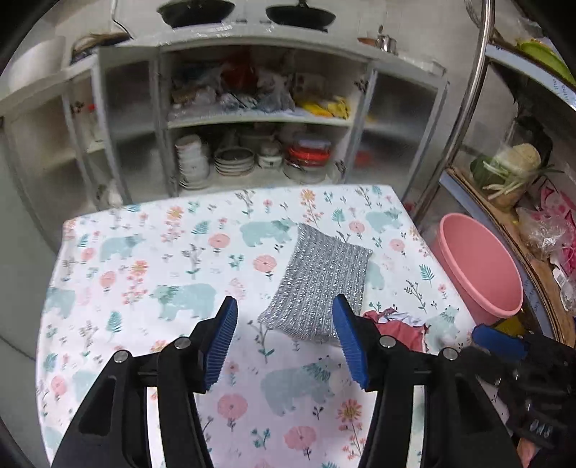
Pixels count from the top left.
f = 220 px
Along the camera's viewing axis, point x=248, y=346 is 0.168 metres out.
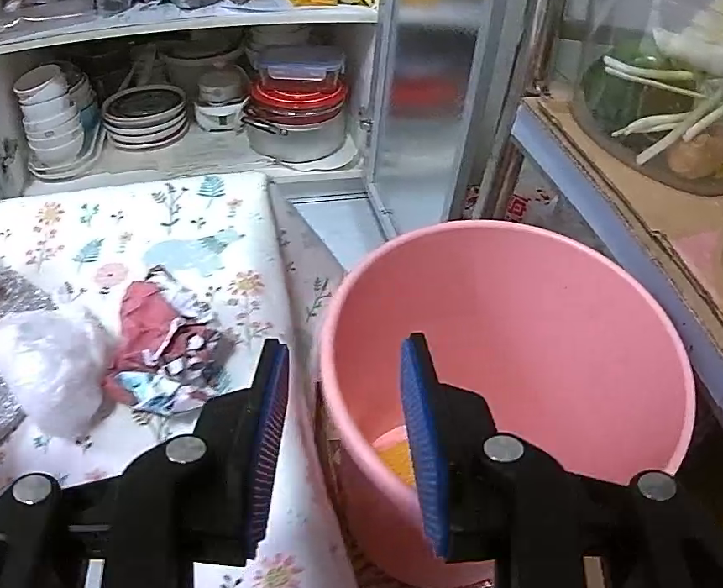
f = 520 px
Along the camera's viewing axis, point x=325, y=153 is 1.089 metres out.
